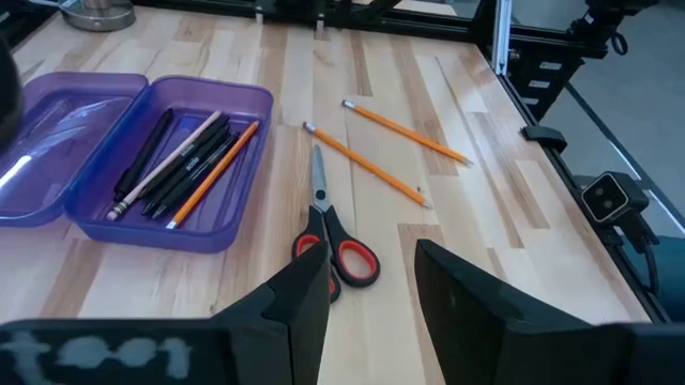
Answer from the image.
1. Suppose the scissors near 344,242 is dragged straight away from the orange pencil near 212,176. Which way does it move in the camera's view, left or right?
right
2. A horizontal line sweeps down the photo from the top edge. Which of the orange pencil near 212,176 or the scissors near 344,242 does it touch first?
the orange pencil
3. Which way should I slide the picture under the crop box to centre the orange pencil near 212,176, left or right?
right
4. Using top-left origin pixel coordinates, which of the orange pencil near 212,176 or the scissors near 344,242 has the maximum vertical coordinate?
the scissors
